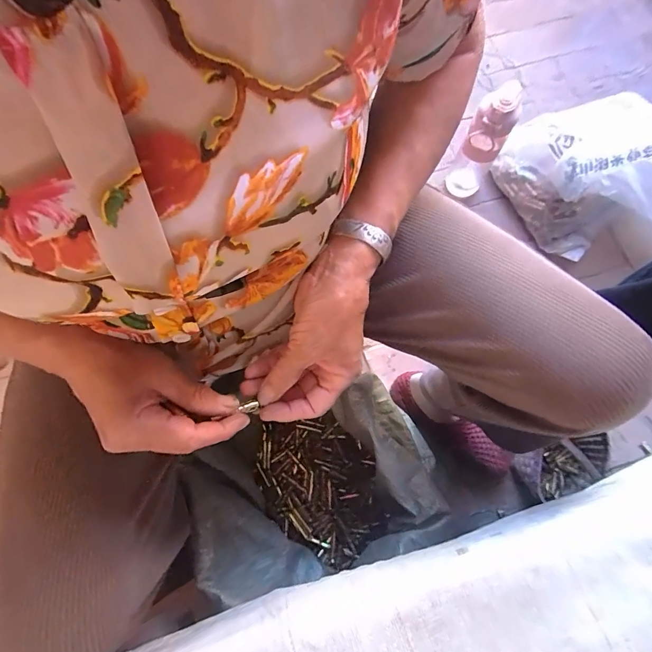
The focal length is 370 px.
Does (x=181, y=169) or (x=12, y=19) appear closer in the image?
(x=12, y=19)

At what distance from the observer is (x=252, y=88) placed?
15.7 cm

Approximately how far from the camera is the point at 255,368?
0.31 m

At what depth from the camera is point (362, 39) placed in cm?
16.9

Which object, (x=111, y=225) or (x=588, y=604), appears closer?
(x=111, y=225)

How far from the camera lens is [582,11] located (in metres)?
0.96

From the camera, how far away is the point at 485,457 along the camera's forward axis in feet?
2.08

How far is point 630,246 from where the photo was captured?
0.75 m

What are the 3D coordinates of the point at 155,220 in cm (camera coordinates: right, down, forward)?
(-7.7, -4.8, 16.4)

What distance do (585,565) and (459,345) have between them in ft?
0.60

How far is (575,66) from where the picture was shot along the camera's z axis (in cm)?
90.9

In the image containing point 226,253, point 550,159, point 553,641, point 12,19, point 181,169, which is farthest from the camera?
point 550,159

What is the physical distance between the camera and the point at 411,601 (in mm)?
266

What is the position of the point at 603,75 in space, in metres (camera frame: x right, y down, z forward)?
(0.647, -0.584, 0.854)

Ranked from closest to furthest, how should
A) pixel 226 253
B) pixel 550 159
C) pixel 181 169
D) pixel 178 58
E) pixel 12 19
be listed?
pixel 12 19 < pixel 178 58 < pixel 181 169 < pixel 226 253 < pixel 550 159

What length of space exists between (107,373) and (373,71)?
0.24m

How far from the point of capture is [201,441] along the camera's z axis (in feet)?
0.86

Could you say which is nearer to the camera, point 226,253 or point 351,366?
point 226,253

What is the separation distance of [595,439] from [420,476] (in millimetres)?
398

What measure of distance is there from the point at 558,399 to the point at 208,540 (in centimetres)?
40.6

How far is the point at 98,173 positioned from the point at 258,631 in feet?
1.03

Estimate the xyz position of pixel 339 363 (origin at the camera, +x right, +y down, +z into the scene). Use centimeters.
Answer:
(1.1, 3.0, 29.3)

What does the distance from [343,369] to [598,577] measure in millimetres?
239
